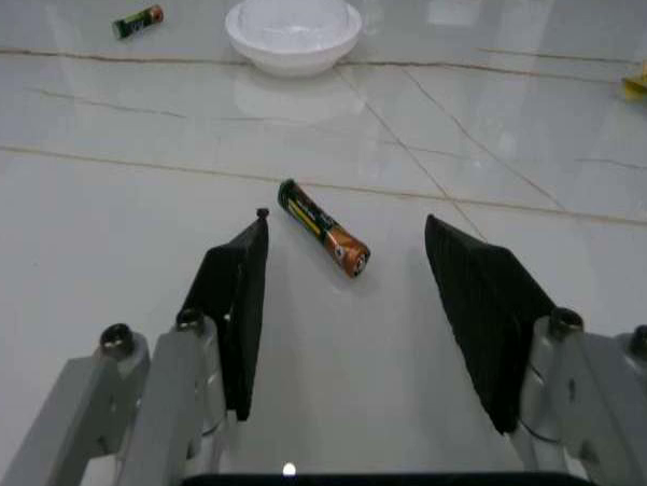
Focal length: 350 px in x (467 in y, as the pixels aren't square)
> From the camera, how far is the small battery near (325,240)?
about 12.7 cm
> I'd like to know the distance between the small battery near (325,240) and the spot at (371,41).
about 17.7 cm
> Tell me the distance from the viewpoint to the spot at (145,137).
about 17.7 cm
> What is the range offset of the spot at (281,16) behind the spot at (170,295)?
about 15.6 cm
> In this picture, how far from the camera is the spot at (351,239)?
about 12.4 cm
